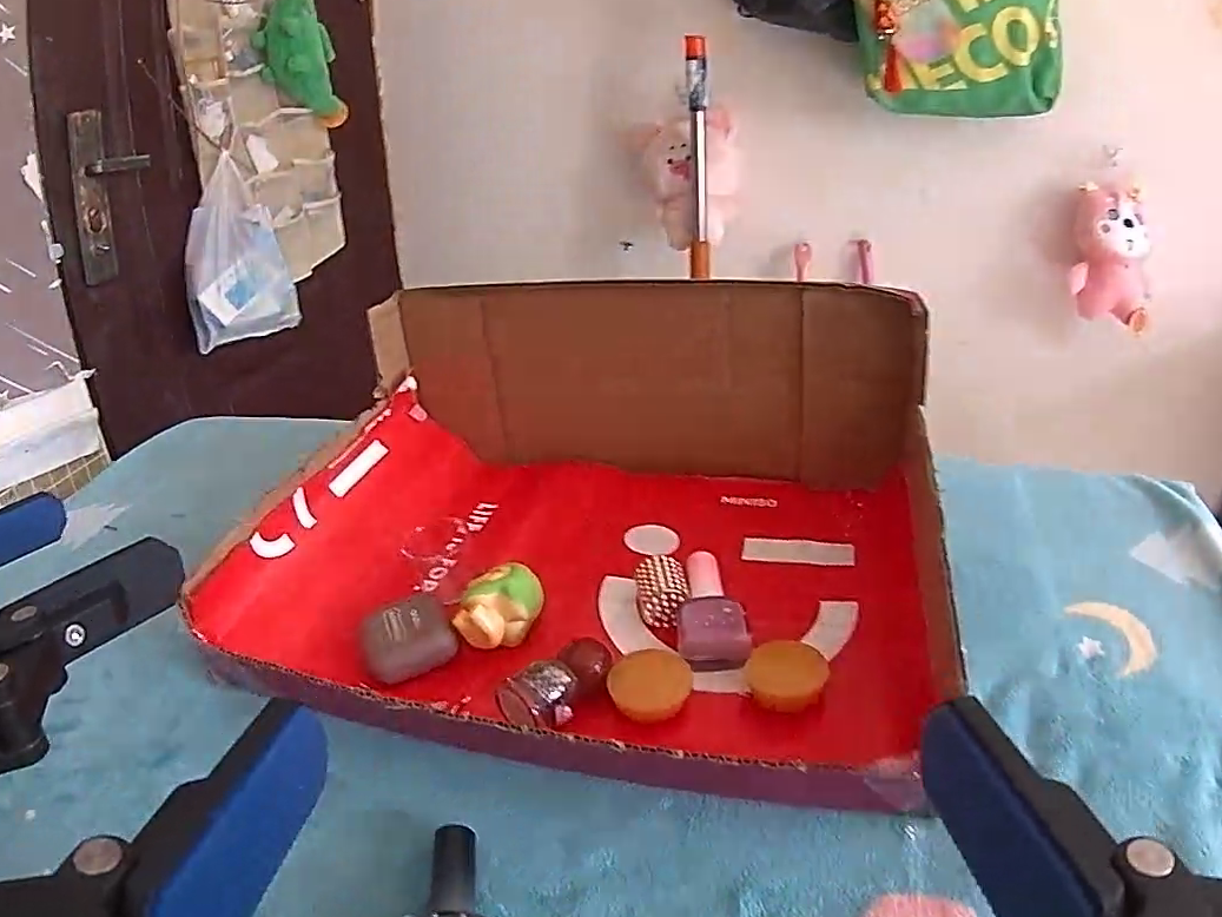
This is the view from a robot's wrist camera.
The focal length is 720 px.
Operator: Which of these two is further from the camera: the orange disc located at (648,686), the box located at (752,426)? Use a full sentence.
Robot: Depth comparison of the orange disc located at (648,686) and the box located at (752,426): the farther is the box.
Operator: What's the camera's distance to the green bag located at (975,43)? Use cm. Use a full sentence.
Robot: From the lens, the green bag located at (975,43) is about 80.1 cm away.
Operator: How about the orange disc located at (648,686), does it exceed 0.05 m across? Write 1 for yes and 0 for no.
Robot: 0
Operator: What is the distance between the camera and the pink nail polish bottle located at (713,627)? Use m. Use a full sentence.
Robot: In this image, the depth of the pink nail polish bottle located at (713,627) is roughly 0.334 m.
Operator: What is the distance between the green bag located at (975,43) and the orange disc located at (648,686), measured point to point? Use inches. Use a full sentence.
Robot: The estimated distance from the orange disc located at (648,686) to the green bag located at (975,43) is 40.1 in.
